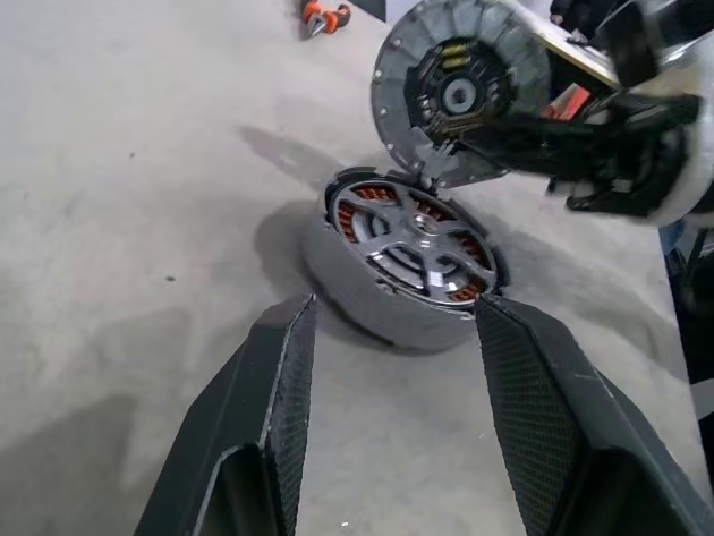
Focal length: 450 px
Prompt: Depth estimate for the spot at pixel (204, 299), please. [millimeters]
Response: 158 millimetres

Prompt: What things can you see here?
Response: Open motor, round cover, two grippers, orange-handled pliers

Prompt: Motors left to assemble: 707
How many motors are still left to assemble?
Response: 707 motors

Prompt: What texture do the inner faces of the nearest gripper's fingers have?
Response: A fine, grid-like texture

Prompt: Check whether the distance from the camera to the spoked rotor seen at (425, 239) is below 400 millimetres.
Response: Yes

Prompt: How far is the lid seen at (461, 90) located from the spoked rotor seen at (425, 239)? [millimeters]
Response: 85 millimetres

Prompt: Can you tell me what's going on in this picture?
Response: A gripper faces an opened round motor with copper windings on a pale surface, while another dark gripper holds a round metal cover above it.

